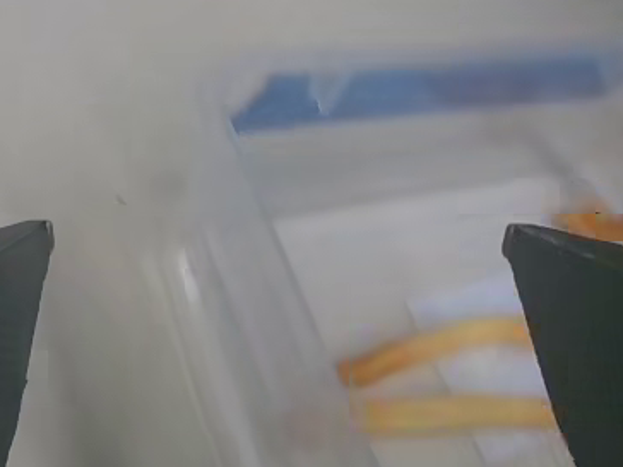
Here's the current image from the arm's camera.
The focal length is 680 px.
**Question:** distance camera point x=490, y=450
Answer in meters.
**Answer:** 0.188 m.

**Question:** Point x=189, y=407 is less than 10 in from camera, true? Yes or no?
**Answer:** yes

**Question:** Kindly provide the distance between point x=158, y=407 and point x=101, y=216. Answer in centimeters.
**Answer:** Best guess: 5.4 cm.

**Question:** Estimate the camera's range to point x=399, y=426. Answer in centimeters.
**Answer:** Roughly 18.3 cm from the viewpoint.

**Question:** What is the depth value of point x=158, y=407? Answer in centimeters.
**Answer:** Approximately 16.4 cm.

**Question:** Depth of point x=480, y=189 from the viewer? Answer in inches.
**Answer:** Looks like 9.6 in.

